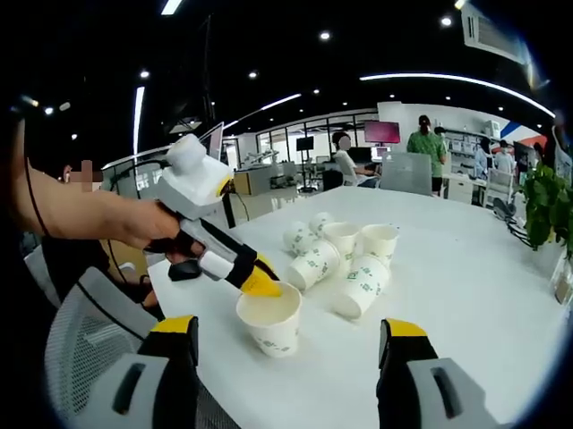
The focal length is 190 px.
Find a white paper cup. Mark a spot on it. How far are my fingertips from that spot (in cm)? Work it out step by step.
Where the fingertips would meet: pixel (303, 306), depth ≈ 12.8 cm
White paper cup: pixel (319, 263), depth ≈ 31.3 cm
Ahead = object depth - fingertip depth = 31.3 - 12.8 = 18.5 cm
Right of the fingertips ≈ 4.2 cm
Down from the fingertips ≈ 0.2 cm
Distance = √(ahead² + right² + down²) = √(18.5² + 4.2² + 0.2²) = 19.0 cm
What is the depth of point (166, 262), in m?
0.48
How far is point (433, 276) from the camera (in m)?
0.29
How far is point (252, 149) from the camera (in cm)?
536.5
